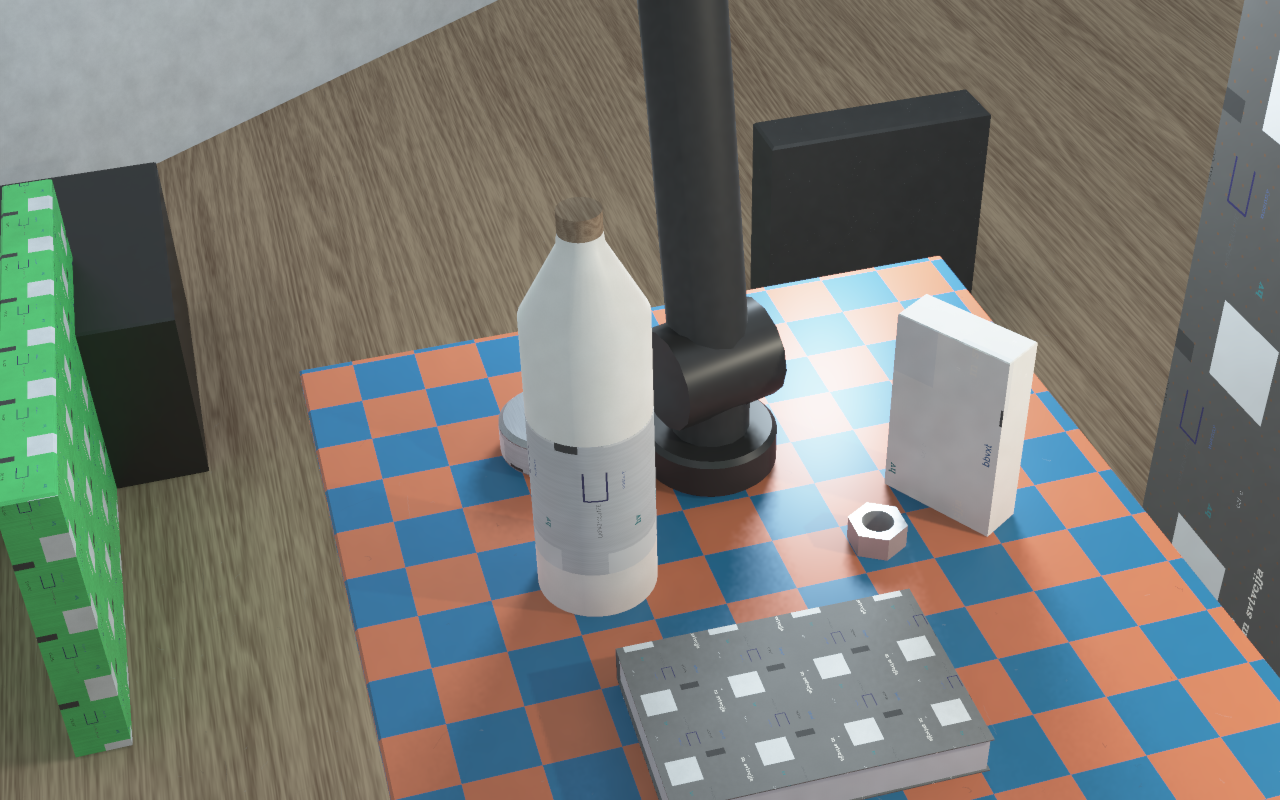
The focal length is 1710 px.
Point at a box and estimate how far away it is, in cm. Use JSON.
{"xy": [958, 412], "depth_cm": 124.0}
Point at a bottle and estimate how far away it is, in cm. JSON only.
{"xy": [589, 421], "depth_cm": 111.6}
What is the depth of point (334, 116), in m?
3.826
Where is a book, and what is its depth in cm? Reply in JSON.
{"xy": [803, 706], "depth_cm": 110.9}
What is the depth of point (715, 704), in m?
1.113
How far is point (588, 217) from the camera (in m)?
1.062
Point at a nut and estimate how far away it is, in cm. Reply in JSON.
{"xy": [880, 540], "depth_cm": 125.2}
